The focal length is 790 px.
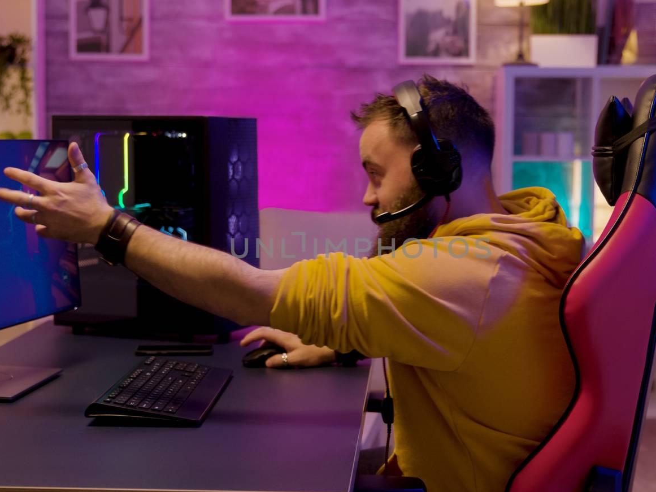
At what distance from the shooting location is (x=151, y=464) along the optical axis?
1189mm

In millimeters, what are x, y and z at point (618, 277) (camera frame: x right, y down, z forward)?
(425, 45, 1136)

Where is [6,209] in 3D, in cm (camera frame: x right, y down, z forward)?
(-65, -7, 161)

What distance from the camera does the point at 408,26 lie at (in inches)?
153

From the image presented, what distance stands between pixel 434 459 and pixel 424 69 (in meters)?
2.84

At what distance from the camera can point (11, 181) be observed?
5.30ft

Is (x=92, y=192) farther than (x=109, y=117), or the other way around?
(x=109, y=117)

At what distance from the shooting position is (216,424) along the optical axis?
138cm

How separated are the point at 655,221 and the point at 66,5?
3.60 meters

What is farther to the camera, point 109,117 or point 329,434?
point 109,117

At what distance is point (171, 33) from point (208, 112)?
16.9 inches

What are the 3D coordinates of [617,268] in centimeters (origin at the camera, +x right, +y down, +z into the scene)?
(42, 3, 114)

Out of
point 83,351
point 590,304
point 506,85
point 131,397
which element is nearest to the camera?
point 590,304

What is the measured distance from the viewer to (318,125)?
3.97m

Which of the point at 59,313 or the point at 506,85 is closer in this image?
the point at 59,313

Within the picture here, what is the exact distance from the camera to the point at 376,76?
3938mm

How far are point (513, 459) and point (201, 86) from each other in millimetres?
3081

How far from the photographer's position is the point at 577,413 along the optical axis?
3.84 ft

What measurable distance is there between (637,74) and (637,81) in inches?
7.3

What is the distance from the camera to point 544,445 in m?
1.21

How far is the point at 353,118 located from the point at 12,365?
908 millimetres

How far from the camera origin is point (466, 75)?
12.8 ft

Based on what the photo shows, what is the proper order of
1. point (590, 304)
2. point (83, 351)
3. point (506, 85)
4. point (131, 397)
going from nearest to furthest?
1. point (590, 304)
2. point (131, 397)
3. point (83, 351)
4. point (506, 85)
